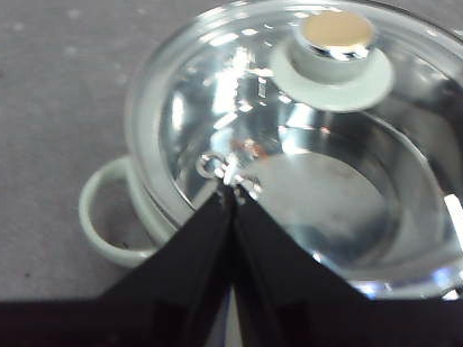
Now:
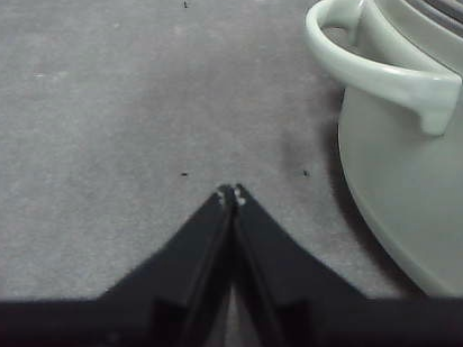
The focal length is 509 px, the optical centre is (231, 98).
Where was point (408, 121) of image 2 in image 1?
hidden
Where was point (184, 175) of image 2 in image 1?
[26, 275]
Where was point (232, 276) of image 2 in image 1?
on the gripper
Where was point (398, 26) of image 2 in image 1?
[141, 198]
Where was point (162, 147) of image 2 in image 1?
[3, 253]
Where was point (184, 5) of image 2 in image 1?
out of view
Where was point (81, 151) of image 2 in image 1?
out of view
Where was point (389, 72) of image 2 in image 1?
[131, 256]
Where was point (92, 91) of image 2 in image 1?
out of view
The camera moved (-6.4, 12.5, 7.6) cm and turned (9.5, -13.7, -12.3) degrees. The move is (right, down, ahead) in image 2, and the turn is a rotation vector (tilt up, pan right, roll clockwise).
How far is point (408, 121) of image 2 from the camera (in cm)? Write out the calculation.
Match in image 1: hidden, so can't triangulate
Depth ≈ 19.9 cm
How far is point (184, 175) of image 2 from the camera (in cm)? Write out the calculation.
Match in image 1: (26, 275)
Lens distortion: small
Corrected for the turn = (26, 275) rotated by (-9.5, 13.7, 12.3) degrees = (107, 322)
Disparity in y = 322 − 175 = 147 px
Pixels from centre = 322 − 98 = 224 px
Depth = (focal length × move down − pixels from centre × move ahead) / disparity = (509 × 12.5 − 224 × 7.6) / 147 = (6362.5 − 1702.4) / 147 = 4660.1 / 147 = 31.7 cm
